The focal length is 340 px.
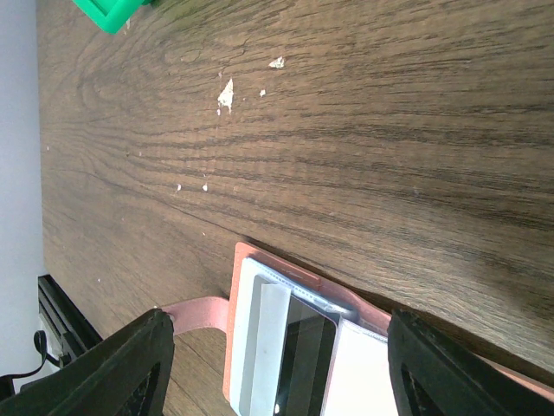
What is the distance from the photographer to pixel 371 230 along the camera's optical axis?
0.447 ft

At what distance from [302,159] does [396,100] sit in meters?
0.050

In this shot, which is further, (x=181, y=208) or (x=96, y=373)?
(x=181, y=208)

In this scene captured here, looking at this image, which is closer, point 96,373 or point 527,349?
point 96,373

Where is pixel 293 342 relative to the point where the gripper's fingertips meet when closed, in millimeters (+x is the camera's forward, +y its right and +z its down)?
(58, 6, 27)

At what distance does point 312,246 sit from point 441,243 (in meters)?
0.058

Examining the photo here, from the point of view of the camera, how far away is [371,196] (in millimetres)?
136

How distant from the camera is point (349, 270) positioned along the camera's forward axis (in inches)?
5.71

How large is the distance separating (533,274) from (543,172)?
0.098ft

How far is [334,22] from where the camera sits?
0.142 metres

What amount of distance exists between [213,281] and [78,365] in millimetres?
158

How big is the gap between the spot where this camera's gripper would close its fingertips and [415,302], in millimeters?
59

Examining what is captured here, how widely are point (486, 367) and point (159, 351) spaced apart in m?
0.074

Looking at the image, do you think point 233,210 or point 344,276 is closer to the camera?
point 344,276

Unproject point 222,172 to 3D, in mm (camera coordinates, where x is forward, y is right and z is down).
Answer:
(204, -32, -21)

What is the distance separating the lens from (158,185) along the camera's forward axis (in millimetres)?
263

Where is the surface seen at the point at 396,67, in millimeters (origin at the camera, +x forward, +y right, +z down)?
(125, 45, -52)

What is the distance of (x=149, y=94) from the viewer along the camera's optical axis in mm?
266

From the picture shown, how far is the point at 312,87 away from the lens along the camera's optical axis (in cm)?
15.3

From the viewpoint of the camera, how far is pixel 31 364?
0.657 metres

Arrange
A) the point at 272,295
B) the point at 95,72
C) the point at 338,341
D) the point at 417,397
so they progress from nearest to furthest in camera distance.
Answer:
1. the point at 417,397
2. the point at 338,341
3. the point at 272,295
4. the point at 95,72

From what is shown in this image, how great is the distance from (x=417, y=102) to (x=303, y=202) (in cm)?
6.6

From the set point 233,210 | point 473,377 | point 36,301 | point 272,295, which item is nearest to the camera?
point 473,377

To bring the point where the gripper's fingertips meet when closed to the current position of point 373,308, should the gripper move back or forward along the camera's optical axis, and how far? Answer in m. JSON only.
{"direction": "forward", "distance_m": 0.037}

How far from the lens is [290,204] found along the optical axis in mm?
167

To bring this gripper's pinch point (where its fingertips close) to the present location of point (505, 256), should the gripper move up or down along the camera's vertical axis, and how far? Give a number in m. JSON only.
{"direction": "up", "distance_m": 0.019}

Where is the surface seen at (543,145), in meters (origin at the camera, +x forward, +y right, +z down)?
(0.096, 0.077, -0.018)
